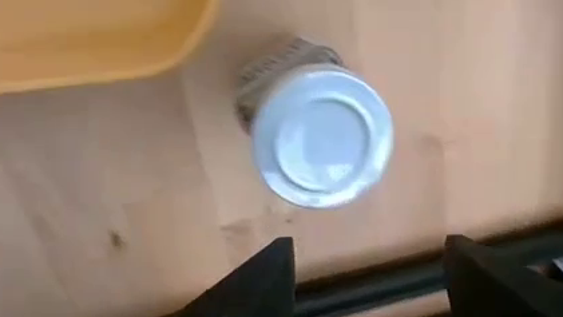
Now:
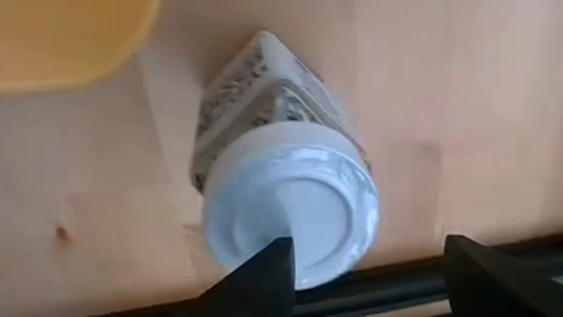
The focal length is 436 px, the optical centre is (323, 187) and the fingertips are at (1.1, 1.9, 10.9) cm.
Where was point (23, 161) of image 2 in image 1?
[87, 173]
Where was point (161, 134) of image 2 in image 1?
[200, 145]
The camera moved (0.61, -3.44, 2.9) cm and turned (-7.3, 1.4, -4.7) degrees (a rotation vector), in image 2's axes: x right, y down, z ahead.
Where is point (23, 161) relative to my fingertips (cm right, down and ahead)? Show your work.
Same point in image 1: (87, 173)
Lens distortion: small
With the camera's turn undone = (87, 173) rotated by (7.3, -1.4, 4.7) degrees = (74, 96)
Disparity in y = 96 - 161 = -65 px
Pixels from centre = 96 - 187 = -91 px
Depth = (focal length * move down - pixels from centre * move ahead) / disparity = (436 * (-3.44) - (-91) * 2.9) / (-65) = (-1499.84 - (-263.9)) / (-65) = -1235.94 / (-65) = 19.0 cm
Right of the camera: about -13.2 cm
Down from the camera: about -1.2 cm
Offset = (right, down, depth) - fingertips = (-13.2, -1.2, 19.0) - (1.1, 1.9, 10.9) = (-14.3, -3.1, 8.1) cm
Between the fingers? no
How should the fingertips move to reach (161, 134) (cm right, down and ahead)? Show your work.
Same point in image 1: (200, 145)
Lens distortion: small
With the camera's turn undone = (200, 145) rotated by (7.3, -1.4, 4.7) degrees = (192, 77)
Disparity in y = 77 - 134 = -57 px
Pixels from centre = 77 - 187 = -110 px
Depth = (focal length * move down - pixels from centre * move ahead) / disparity = (436 * (-3.44) - (-110) * 2.9) / (-57) = (-1499.84 - (-319)) / (-57) = -1180.84 / (-57) = 20.7 cm
Right of the camera = (x - centre x) * depth / focal length = (161 - 323) * 20.7 / 436 = -7.7 cm
Down from the camera = (y - centre y) * depth / focal length = (134 - 187) * 20.7 / 436 = -2.5 cm
Offset = (right, down, depth) - fingertips = (-7.7, -2.5, 20.7) - (1.1, 1.9, 10.9) = (-8.8, -4.4, 9.8) cm
Between the fingers? no
